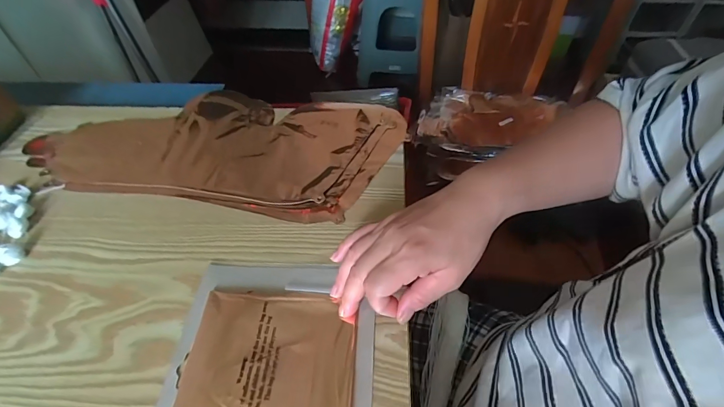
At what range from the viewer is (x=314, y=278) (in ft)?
1.145

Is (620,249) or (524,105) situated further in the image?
(524,105)

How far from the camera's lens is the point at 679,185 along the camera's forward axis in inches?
10.19

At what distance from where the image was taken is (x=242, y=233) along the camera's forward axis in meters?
0.390

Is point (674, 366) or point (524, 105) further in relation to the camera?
point (524, 105)

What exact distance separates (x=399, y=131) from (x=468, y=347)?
0.297 metres

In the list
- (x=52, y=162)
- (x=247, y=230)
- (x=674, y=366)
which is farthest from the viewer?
(x=52, y=162)

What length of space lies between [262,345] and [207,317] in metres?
0.059

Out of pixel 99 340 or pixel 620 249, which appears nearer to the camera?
pixel 99 340

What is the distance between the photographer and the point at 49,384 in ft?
0.984

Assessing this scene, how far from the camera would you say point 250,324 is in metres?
0.315

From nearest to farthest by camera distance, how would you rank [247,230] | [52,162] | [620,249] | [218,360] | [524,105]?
[218,360], [247,230], [52,162], [620,249], [524,105]

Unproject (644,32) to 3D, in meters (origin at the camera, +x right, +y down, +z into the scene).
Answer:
(1.479, -0.896, 1.936)

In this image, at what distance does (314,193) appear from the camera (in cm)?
41.5

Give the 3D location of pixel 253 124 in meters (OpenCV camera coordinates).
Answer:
(-0.148, -0.107, 0.504)

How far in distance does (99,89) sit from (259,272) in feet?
1.529

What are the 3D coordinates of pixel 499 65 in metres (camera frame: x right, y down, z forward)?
(0.354, -0.355, 0.952)

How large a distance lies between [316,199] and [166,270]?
16.5 cm

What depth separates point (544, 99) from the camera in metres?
0.905

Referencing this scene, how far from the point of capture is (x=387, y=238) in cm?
28.5

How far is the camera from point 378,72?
204.9 cm

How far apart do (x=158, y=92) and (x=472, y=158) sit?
61.0 centimetres

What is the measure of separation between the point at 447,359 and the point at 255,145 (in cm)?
37.8
